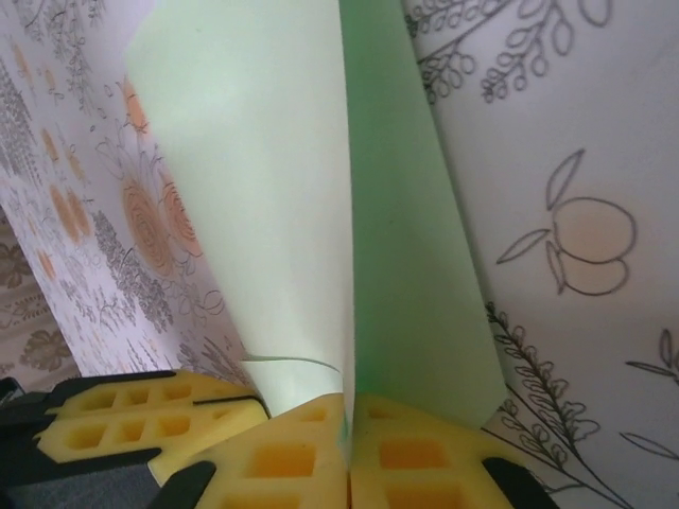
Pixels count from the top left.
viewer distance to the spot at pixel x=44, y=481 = 0.10 metres
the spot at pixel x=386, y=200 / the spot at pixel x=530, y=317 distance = 0.03 metres
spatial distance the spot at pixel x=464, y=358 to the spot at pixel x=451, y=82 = 0.04 metres
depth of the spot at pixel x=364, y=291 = 0.08 metres
